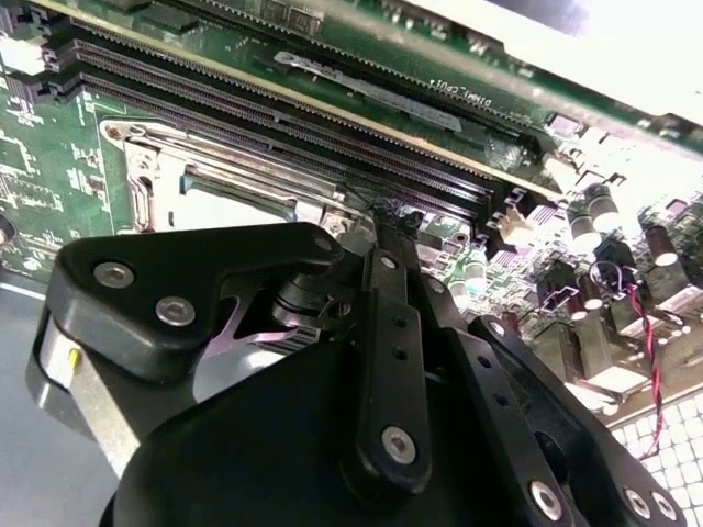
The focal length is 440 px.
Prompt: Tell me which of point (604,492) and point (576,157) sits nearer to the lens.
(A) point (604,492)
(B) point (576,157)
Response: (A) point (604,492)

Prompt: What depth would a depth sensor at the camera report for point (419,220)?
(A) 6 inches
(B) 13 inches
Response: (A) 6 inches

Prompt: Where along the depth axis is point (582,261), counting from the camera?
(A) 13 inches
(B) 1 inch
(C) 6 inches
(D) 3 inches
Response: (C) 6 inches

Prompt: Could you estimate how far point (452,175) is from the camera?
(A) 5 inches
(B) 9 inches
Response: (A) 5 inches

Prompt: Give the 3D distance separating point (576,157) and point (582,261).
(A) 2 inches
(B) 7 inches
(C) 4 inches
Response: (A) 2 inches

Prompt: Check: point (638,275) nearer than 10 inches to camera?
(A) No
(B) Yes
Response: (B) Yes

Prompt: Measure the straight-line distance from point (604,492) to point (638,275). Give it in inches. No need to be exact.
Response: 4 inches

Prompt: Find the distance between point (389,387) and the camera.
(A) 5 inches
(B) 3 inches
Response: (B) 3 inches

